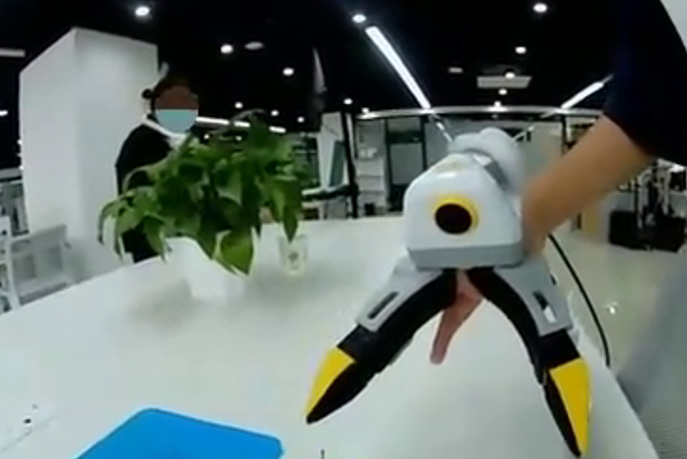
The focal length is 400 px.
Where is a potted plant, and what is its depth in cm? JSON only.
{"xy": [208, 195], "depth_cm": 62.9}
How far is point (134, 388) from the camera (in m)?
0.417
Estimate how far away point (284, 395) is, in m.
0.391
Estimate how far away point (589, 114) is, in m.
4.657
